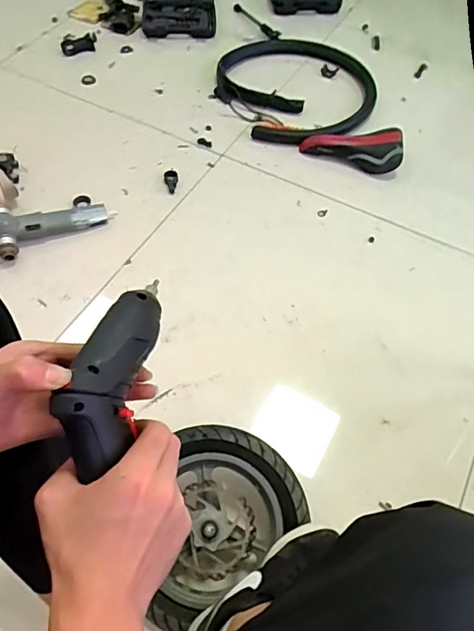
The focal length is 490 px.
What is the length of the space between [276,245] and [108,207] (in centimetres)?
42.1

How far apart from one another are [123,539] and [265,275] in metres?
0.848

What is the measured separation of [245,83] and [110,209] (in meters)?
0.628

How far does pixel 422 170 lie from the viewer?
1.304 meters

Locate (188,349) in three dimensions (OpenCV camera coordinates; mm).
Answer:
(-98, 68, 985)

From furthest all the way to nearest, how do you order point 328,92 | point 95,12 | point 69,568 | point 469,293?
point 95,12
point 328,92
point 469,293
point 69,568

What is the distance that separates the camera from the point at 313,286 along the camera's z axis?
42.62 inches

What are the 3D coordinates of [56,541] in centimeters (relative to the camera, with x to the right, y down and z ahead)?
(-10.9, 13.7, 29.6)

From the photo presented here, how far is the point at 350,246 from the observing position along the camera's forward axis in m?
1.148

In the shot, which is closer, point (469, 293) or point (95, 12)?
point (469, 293)

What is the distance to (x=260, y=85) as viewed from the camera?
146.9cm

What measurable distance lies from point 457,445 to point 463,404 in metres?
0.090

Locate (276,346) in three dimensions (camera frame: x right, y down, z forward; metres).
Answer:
(0.079, 0.062, 0.984)

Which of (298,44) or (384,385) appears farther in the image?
(298,44)

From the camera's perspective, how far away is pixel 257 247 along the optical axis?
1.145m

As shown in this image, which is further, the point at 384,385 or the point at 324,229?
the point at 324,229

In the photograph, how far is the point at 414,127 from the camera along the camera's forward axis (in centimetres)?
137.4

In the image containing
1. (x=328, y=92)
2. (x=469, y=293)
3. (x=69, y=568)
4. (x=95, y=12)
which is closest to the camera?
(x=69, y=568)

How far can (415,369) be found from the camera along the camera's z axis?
3.228 feet

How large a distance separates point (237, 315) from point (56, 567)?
758mm

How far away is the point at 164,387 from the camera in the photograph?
0.933m

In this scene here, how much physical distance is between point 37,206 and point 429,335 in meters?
0.967

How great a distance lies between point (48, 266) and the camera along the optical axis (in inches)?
42.98
